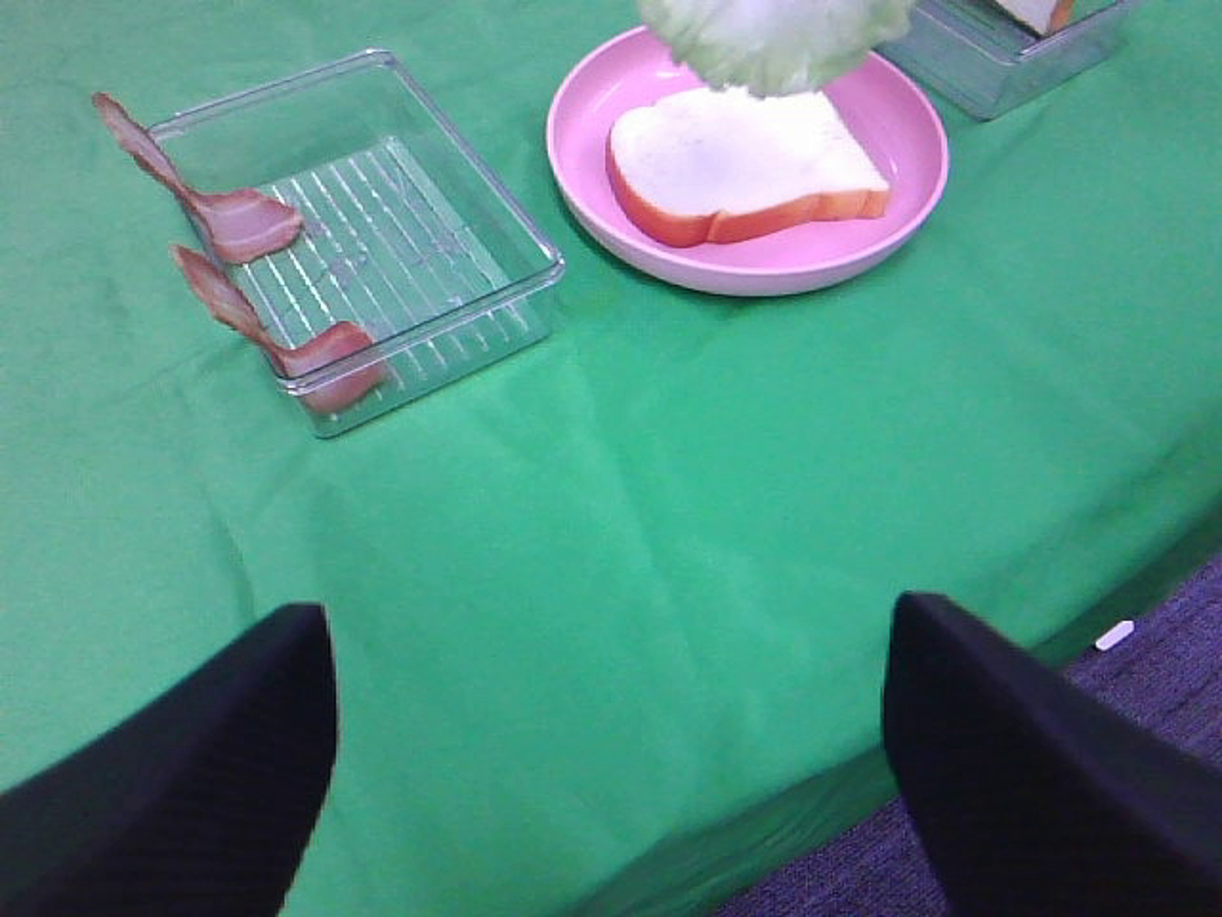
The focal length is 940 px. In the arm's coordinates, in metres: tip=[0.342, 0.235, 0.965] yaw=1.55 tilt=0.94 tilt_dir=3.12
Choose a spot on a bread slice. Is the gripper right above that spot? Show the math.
Bread slice: at (707, 163)
Spot straight below the gripper: (587, 897)
Offset right in the image ~ 0.058 m
Offset up in the image ~ 0.337 m
Image right, in the arm's axes = (cos(yaw), sin(yaw)) = (cos(1.55), sin(1.55)) = (0.021, 1.000)
Image up, in the arm's axes = (-sin(yaw), cos(yaw)) = (-1.000, 0.021)
Move = offset right * image right + offset up * image up = 0.058 * (0.021, 1.000) + 0.337 * (-1.000, 0.021) = (-0.336, 0.065) m
New position = tip + move = (0.342, 0.235) + (-0.336, 0.065) = (0.006, 0.300) m
Distance to move = sqrt((-0.336)**2 + 0.065**2) = 0.342 m
Lined up (within 0.02 m)? 0.342 >= 0.02, so no
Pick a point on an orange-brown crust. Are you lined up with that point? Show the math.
Orange-brown crust: at (676, 230)
Spot straight below the gripper: (587, 897)
Offset right in the image ~ 0.041 m
Offset up in the image ~ 0.299 m
Image right, in the arm's axes = (cos(yaw), sin(yaw)) = (cos(1.55), sin(1.55)) = (0.021, 1.000)
Image up, in the arm's axes = (-sin(yaw), cos(yaw)) = (-1.000, 0.021)
Move = offset right * image right + offset up * image up = 0.041 * (0.021, 1.000) + 0.299 * (-1.000, 0.021) = (-0.298, 0.047) m
New position = tip + move = (0.342, 0.235) + (-0.298, 0.047) = (0.044, 0.282) m
Distance to move = sqrt((-0.298)**2 + 0.047**2) = 0.302 m
Lined up (within 0.02 m)? 0.302 >= 0.02, so no
